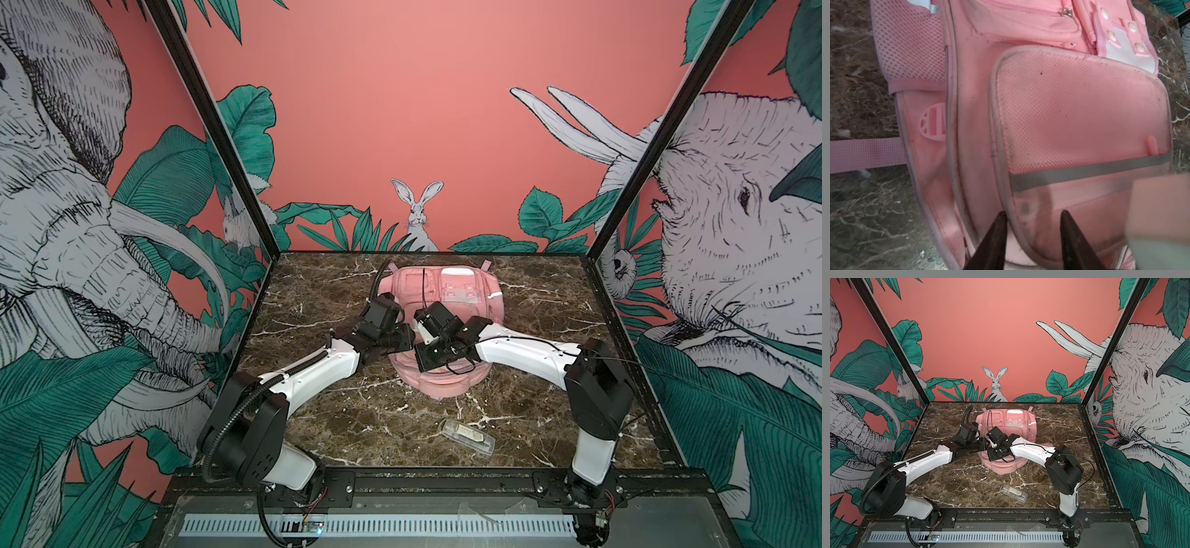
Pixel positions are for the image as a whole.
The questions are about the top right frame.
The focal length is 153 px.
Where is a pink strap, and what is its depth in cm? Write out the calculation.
Position in the image: (861, 153)
Opposite edges: (858, 139), (862, 168)
Span in the image = sqrt((862 - 858)**2 + (168 - 139)**2) = 29 px
True span ~ 2.5 cm
Distance from the camera = focal length * true span / span in the image = 153 * 2.5 / 29 = 13.2 cm
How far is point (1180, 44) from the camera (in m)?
0.493
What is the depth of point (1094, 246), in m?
0.115
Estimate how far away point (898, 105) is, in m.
0.133
